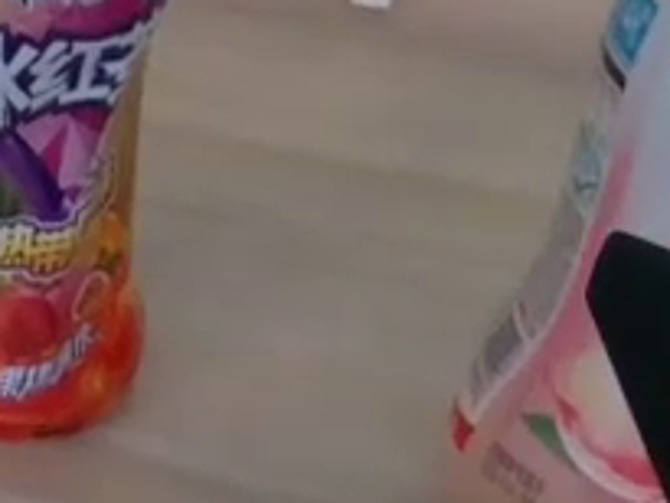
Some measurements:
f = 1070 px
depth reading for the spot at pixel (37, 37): 19.4 centimetres
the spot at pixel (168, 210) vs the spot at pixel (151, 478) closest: the spot at pixel (151, 478)
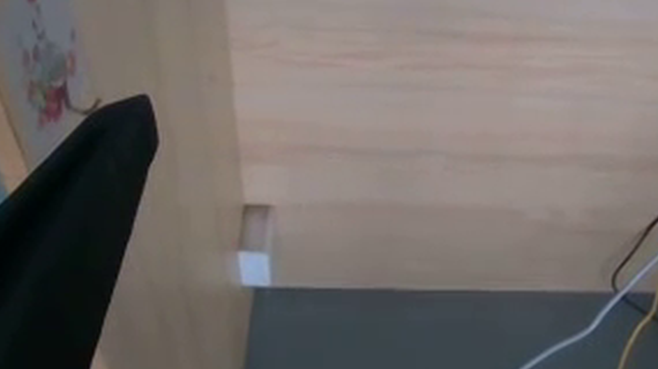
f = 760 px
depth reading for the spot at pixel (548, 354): 112.5 centimetres
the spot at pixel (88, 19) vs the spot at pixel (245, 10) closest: the spot at pixel (88, 19)
